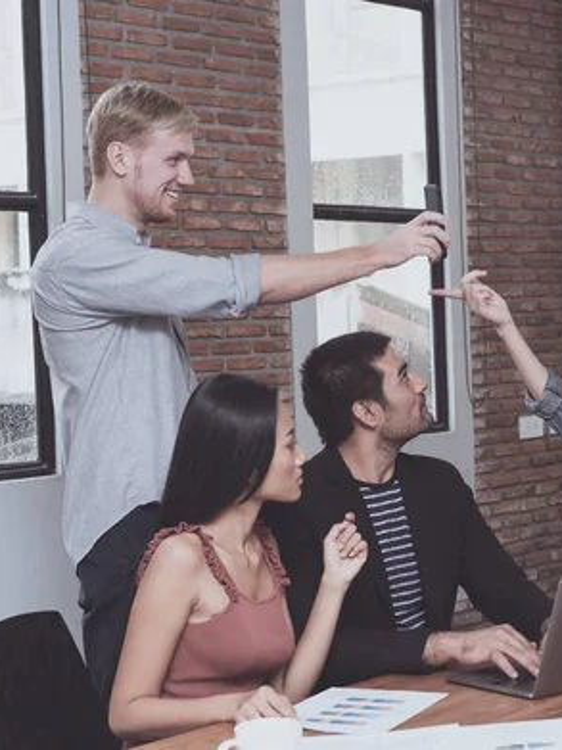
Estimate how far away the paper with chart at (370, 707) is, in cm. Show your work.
Edge pixels: (298, 703), (437, 703)
Physical span ≈ 20.0 cm
Span in pixels = 437 − 298 = 139 px
Focal length ≈ 1600 px
Distance = focal length × physical span ÷ span in pixels = 1600 × 20.0 ÷ 139 = 230.2 cm
